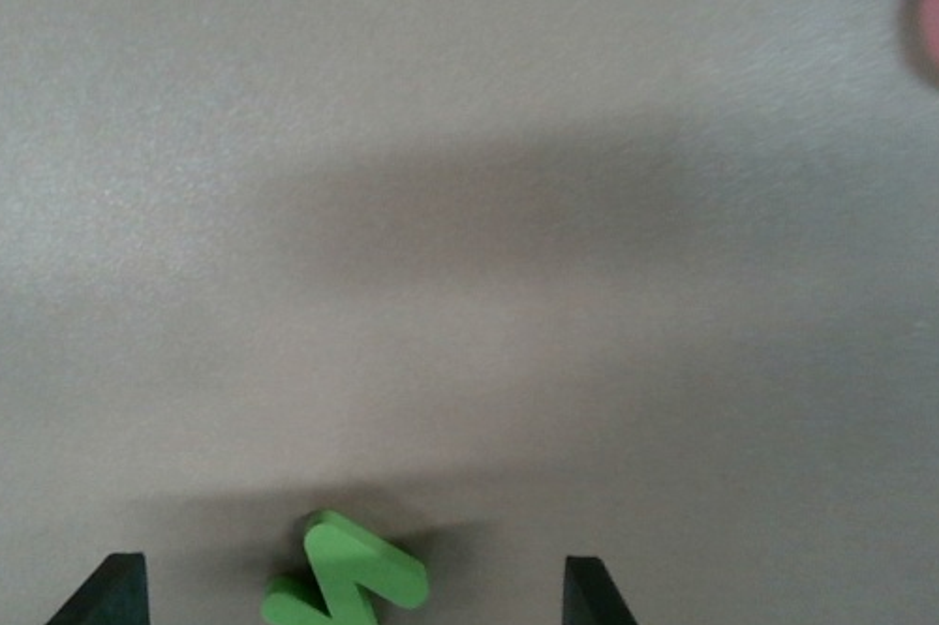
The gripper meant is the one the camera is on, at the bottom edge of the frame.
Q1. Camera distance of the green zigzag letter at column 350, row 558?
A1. roughly 17 cm

